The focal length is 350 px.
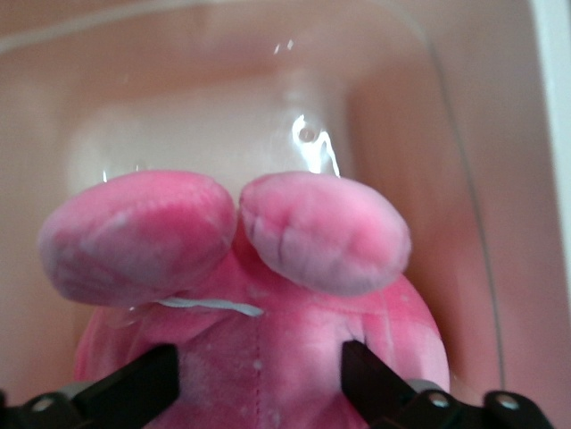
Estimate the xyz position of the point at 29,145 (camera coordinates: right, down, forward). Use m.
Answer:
(-0.163, -0.045, 0.216)

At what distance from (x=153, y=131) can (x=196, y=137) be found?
28 millimetres

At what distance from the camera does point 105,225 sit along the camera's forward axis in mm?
118

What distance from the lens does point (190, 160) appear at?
0.746ft

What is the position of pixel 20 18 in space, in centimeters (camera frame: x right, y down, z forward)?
(-15.2, -11.2, 19.5)

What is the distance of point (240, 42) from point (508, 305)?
206mm

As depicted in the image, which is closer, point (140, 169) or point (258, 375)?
point (258, 375)

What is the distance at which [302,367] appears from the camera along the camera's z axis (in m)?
0.140

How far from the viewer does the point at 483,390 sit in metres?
0.176

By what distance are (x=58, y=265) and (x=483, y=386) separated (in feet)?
0.660

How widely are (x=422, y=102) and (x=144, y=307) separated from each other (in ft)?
0.561

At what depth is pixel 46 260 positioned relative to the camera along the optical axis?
4.78 inches

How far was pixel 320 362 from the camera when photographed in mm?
141

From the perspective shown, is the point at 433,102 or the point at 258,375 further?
the point at 433,102

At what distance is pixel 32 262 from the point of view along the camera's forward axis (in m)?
0.226

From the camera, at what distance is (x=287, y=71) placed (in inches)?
8.93
